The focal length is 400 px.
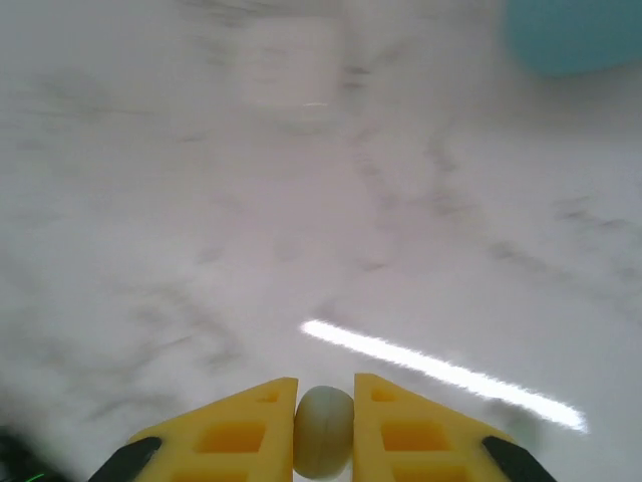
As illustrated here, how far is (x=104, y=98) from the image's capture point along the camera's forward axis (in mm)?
266

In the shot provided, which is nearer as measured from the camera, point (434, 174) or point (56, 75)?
point (434, 174)

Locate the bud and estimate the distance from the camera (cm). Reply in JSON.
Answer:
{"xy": [323, 430], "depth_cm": 7.9}

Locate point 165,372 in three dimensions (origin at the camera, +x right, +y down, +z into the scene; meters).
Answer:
(-0.117, 0.096, 0.294)

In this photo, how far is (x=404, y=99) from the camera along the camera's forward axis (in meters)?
0.176

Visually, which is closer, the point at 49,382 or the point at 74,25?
the point at 74,25

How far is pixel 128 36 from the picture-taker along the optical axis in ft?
0.801

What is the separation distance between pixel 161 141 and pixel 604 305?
0.821ft

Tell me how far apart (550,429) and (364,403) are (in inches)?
5.75

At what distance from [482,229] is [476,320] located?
4.2cm

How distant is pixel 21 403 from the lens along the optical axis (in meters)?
0.419

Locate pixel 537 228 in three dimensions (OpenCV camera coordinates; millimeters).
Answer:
(89, -6, 162)

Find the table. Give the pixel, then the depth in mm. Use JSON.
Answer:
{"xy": [301, 201], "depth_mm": 211}

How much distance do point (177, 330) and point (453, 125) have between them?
0.223 m

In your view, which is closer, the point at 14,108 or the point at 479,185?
the point at 479,185

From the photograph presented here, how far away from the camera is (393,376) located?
0.206 meters

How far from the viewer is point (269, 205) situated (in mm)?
221

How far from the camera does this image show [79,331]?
0.338m

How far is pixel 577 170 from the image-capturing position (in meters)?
0.151
